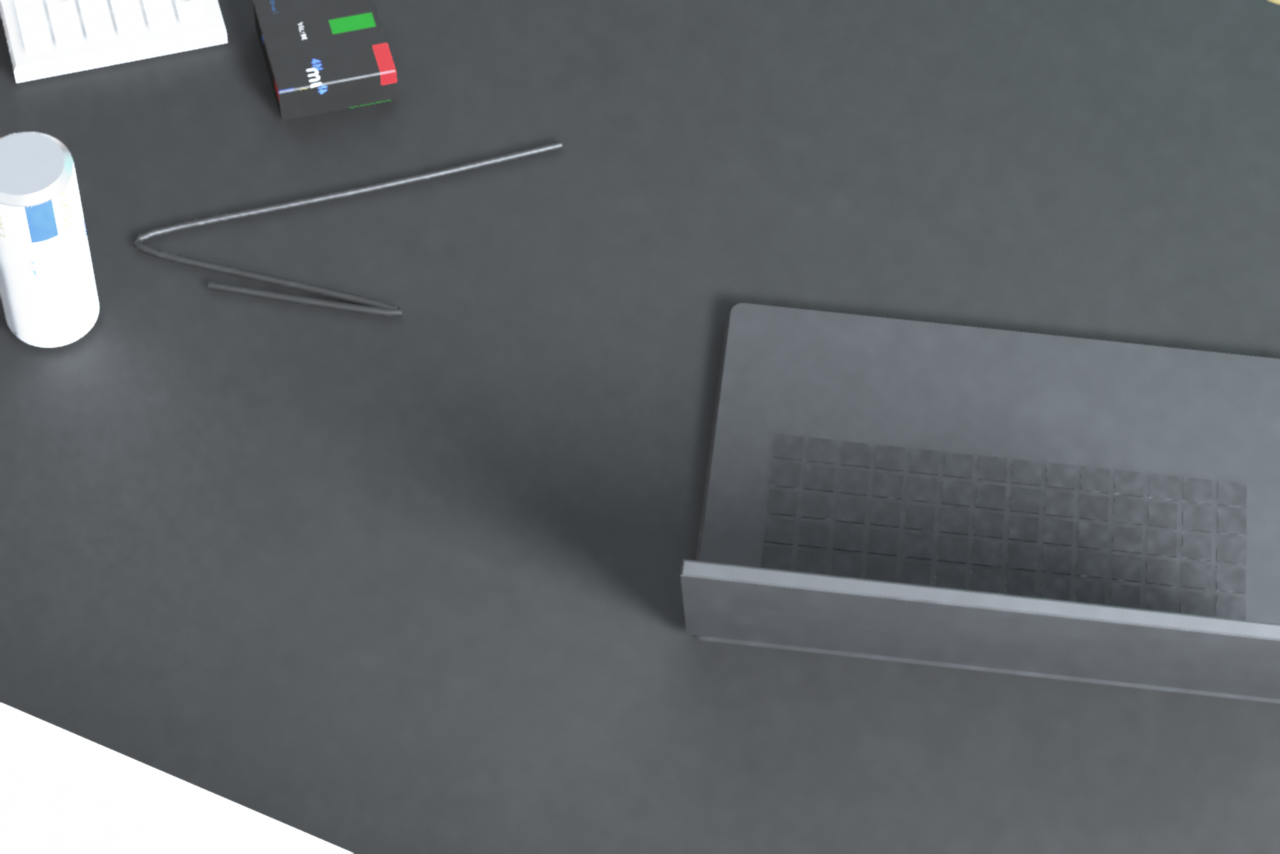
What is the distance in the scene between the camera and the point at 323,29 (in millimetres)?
1998

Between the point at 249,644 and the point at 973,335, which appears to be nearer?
the point at 249,644

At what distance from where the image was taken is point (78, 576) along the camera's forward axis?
70.58 inches

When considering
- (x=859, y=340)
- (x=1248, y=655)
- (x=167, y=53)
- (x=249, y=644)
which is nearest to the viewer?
(x=1248, y=655)

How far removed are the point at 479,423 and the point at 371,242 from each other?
0.15 m

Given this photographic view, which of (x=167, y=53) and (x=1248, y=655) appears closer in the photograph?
(x=1248, y=655)

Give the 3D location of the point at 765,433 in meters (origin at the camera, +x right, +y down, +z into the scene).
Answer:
(0.070, 0.004, 1.845)

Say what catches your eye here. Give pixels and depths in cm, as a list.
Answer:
- laptop (993, 502): 181.9 cm

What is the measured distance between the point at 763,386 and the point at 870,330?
75mm

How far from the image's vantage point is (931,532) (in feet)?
5.93

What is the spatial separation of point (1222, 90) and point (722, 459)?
1.400ft

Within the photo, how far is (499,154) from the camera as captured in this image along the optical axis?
197.7cm

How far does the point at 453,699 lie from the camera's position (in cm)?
175.2

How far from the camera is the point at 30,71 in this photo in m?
2.00

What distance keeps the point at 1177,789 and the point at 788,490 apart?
27.0cm

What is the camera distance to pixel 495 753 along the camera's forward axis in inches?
68.24

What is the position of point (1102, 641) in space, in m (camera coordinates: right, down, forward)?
(0.228, 0.106, 1.622)

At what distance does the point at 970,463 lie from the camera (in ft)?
6.02
